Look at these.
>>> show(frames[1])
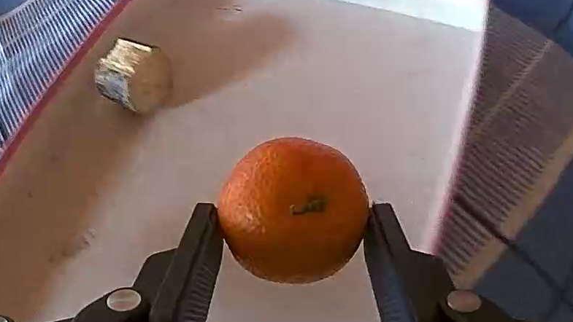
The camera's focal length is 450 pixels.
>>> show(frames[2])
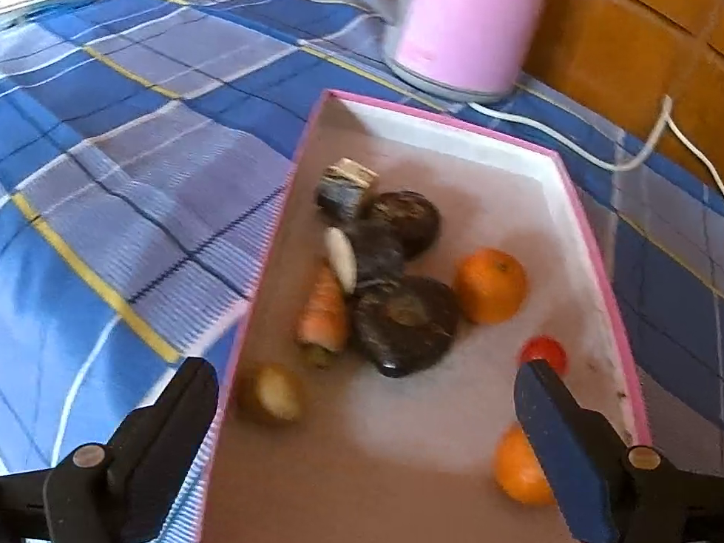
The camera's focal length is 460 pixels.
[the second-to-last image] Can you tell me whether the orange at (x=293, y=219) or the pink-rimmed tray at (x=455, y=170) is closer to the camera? the orange
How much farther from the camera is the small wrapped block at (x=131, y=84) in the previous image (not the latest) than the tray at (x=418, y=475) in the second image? 2.8 cm
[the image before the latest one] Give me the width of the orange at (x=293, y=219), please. approx. 3.8 cm
